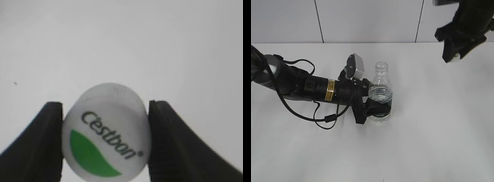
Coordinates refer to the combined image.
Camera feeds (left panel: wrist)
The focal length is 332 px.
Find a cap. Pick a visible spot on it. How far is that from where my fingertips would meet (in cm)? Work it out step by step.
Where the fingertips would meet: pixel (107, 126), depth ≈ 12.1 cm
Cap: pixel (107, 134), depth ≈ 10.7 cm
Forward = object depth - fingertip depth = 10.7 - 12.1 = -1.4 cm
Right of the fingertips ≈ 0.0 cm
Down from the fingertips ≈ -0.1 cm
Straight-line distance = sqrt(forward^2 + right^2 + down^2) = sqrt((-1.4)^2 + 0.0^2 + (-0.1)^2) = 1.4 cm
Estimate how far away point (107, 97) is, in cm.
10.9
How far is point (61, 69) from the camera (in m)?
0.293
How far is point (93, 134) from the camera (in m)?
0.108
